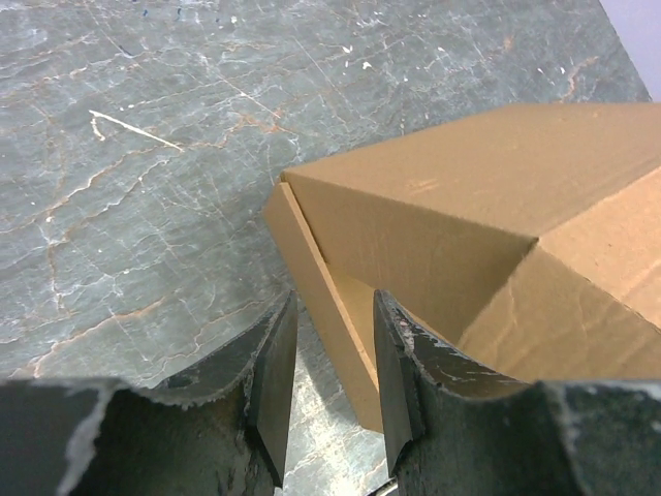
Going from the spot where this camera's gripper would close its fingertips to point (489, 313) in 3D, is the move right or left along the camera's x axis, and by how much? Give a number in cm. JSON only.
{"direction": "right", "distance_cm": 5.5}

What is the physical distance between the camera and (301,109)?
14.22 inches

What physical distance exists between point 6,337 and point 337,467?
22.8 cm

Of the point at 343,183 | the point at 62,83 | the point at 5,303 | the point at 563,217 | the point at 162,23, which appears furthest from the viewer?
the point at 162,23

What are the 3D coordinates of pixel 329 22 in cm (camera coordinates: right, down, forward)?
(-0.7, -22.8, 40.5)

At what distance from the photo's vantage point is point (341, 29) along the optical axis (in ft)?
1.337

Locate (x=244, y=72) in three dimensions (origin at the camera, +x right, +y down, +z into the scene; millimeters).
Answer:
(-81, -152, 349)

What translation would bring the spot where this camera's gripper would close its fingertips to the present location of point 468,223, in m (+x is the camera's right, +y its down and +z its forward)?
(0.051, -0.028, 0.000)

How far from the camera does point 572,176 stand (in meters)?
0.175

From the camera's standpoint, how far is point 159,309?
272 mm

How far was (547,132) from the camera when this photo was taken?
0.816 ft

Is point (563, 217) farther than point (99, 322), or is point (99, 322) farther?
point (99, 322)

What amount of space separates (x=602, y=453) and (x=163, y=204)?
304mm

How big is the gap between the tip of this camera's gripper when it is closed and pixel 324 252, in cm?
11.0

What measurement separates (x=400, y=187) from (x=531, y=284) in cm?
8.7

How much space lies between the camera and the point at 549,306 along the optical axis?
125mm

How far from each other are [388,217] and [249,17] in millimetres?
285

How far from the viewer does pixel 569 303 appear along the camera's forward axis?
0.397 feet

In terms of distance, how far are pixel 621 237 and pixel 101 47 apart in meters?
0.360

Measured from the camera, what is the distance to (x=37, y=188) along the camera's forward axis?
26.4 cm

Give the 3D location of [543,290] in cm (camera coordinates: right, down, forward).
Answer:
(6.5, 1.4, 12.6)

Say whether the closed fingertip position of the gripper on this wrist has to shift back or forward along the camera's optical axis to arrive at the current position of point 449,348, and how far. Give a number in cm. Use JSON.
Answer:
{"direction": "back", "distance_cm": 5.7}

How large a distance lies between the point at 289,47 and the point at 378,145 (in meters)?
0.161

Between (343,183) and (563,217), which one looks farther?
(343,183)

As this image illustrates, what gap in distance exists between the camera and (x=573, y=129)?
247mm

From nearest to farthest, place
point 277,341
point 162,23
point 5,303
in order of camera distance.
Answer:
point 277,341, point 5,303, point 162,23

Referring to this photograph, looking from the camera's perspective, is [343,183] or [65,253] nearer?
[343,183]
